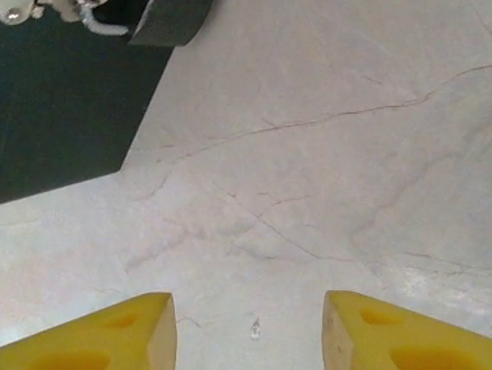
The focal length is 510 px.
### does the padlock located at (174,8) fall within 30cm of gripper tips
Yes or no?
Yes

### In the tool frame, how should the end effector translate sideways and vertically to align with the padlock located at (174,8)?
Left 2.6cm; up 2.8cm

